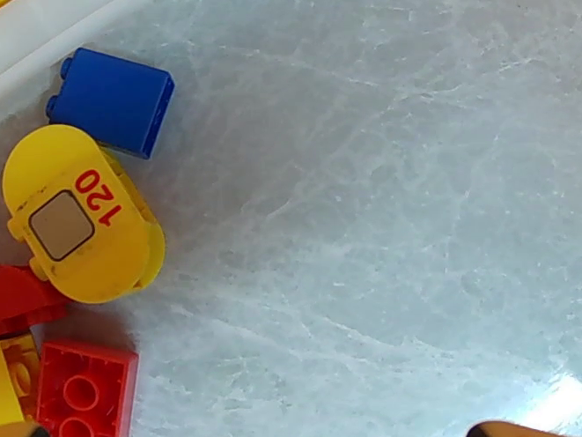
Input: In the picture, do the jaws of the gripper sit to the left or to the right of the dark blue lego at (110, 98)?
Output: Right.
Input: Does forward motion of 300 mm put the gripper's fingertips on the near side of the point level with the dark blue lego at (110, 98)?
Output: No.
